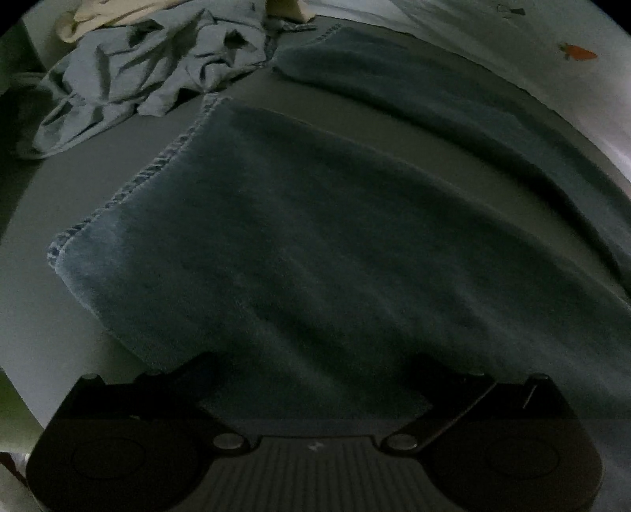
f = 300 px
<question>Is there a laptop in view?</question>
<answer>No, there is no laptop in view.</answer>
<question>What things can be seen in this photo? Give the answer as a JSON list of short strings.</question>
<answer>["dark blue-grey trousers", "crumpled grey cloth", "yellowish cloth", "white fabric with a small carrot print", "grey surface", "black gripper"]</answer>
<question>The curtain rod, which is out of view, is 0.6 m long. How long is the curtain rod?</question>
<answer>0.6 m</answer>
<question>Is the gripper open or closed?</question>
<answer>The gripper is open, with its two fingers spread apart.</answer>
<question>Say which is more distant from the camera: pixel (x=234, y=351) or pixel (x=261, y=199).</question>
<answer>pixel (x=261, y=199)</answer>
